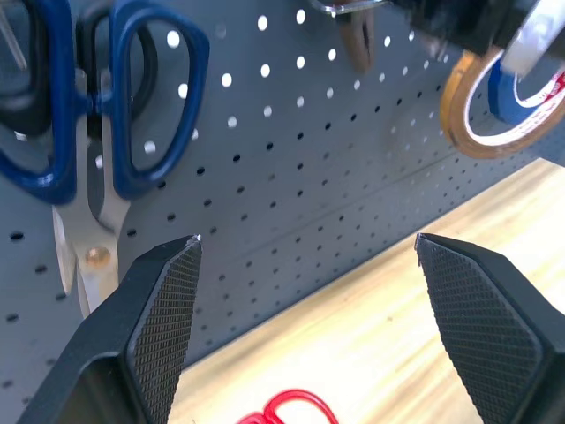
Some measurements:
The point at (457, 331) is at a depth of 84 millimeters.
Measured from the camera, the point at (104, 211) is 144 millimeters away.
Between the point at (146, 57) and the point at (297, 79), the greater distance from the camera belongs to the point at (297, 79).
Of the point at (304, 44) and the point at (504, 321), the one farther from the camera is the point at (304, 44).
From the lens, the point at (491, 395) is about 71 millimeters away.
